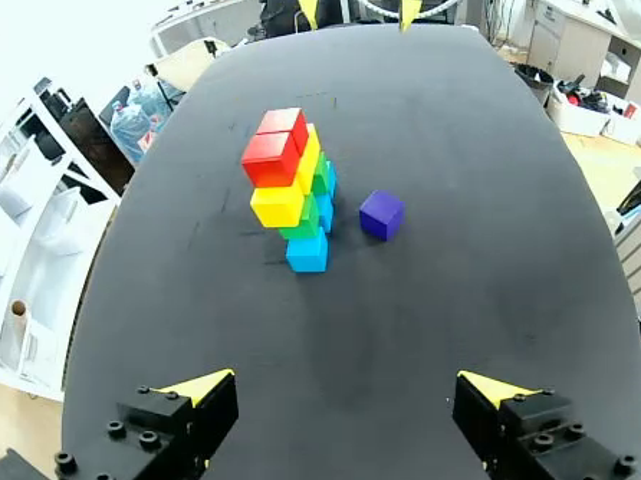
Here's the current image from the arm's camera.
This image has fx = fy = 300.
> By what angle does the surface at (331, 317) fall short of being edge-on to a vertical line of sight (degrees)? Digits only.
90
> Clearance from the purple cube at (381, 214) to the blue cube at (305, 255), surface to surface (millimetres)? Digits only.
36
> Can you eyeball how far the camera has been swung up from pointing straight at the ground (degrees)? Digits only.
34
